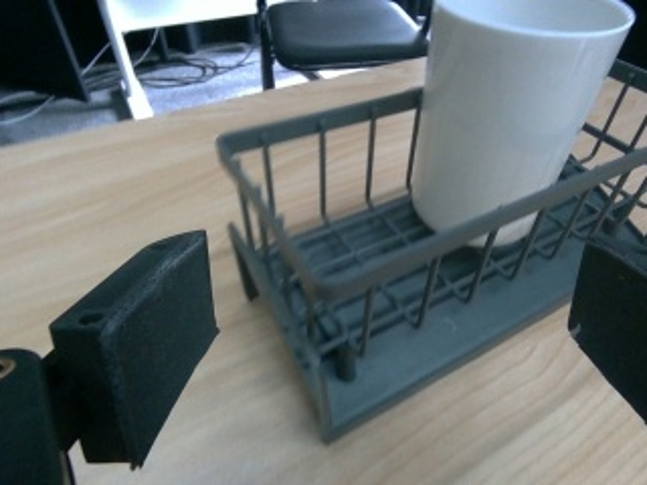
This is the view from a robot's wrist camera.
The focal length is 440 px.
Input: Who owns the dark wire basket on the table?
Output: The photo can't tell me who owns it.
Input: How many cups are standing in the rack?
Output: There is one cup in the rack.
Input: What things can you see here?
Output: I can see a white cup, a dark grey wire rack with a tray, a wooden tabletop, two black gripper fingers, a black chair and some cables on the floor.
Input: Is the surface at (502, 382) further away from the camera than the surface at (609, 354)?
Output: Yes
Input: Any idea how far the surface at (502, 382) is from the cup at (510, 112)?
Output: ~12.9 cm
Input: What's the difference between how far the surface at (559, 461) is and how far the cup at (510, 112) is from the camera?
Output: ~2.7 cm
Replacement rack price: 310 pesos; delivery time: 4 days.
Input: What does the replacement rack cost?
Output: 310 pesos.
